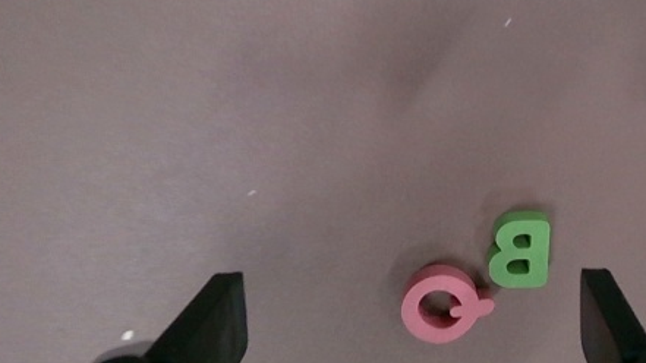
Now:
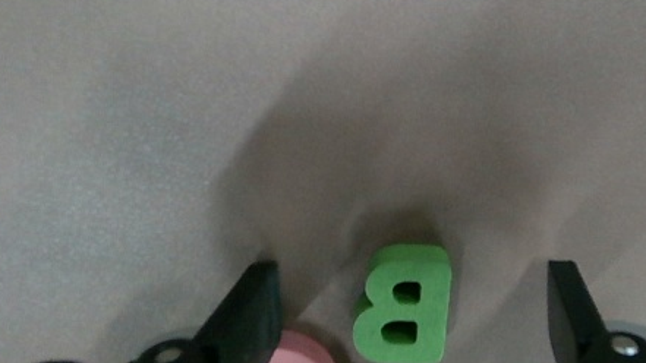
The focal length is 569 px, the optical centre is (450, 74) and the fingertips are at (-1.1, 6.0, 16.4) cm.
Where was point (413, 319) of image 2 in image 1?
[527, 258]
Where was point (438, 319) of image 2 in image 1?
[542, 258]
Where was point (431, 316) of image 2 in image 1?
[538, 256]
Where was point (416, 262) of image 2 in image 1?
[527, 222]
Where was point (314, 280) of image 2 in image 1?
[457, 231]
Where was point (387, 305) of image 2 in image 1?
[509, 249]
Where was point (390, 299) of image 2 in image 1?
[511, 245]
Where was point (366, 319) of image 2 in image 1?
[497, 260]
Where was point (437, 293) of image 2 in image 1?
[541, 241]
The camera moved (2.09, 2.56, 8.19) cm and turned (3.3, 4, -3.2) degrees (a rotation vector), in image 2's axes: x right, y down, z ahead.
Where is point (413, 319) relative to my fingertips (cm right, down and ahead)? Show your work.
Same point in image 1: (527, 258)
Lens distortion: small
Without the rotation = (527, 258) rotated by (-3.3, -4, 3.2) degrees = (477, 297)
Shift in x = 477 − 413 = 64 px
Pixels from centre = 477 − 450 = 27 px
Depth = (focal length × move right − pixels from centre × move ahead) / shift = (569 × 2.09 − 27 × 8.19) / 64 = (1189.21 − 221.13) / 64 = 968.08 / 64 = 15.1 cm
Right of the camera = (x − centre x) × depth / focal length = (413 − 450) × 15.1 / 569 = -1.0 cm
Down from the camera = (y − centre y) × depth / focal length = (319 − 74) × 15.1 / 569 = 6.5 cm
Offset = (right, down, depth) − fingertips = (-1.0, 6.5, 15.1) − (-1.1, 6.0, 16.4) = (0.1, 0.5, -1.3) cm
Is that point where the fingertips would close? yes
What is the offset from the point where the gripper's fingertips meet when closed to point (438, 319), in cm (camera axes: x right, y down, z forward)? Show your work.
Same point in image 1: (542, 258)
Lens distortion: small
Without the rotation = (542, 258) rotated by (-3.3, -4, 3.2) degrees = (492, 297)
Shift in x = 492 − 438 = 54 px
Pixels from centre = 492 − 450 = 42 px
Depth = (focal length × move right − pixels from centre × move ahead) / shift = (569 × 2.09 − 42 × 8.19) / 54 = (1189.21 − 343.98) / 54 = 845.23 / 54 = 15.7 cm
Right of the camera = (x − centre x) × depth / focal length = (438 − 450) × 15.7 / 569 = -0.3 cm
Down from the camera = (y − centre y) × depth / focal length = (319 − 74) × 15.7 / 569 = 6.8 cm
Offset = (right, down, depth) − fingertips = (-0.3, 6.8, 15.7) − (-1.1, 6.0, 16.4) = (0.8, 0.8, -0.7) cm
Is that point where the fingertips would close? yes
